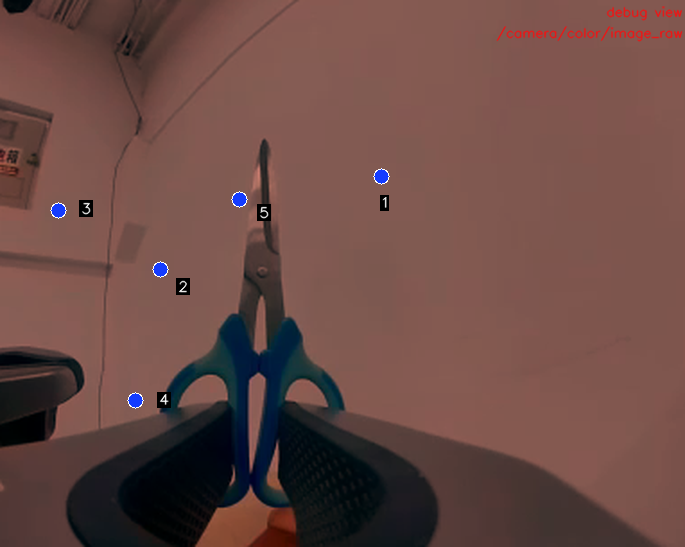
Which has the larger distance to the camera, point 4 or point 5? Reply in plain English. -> Of point 4 and point 5, the more remote from the camera is point 4.
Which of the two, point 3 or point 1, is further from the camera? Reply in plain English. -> Between point 3 and point 1, the more distant from the lens is point 3.
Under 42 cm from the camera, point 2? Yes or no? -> No
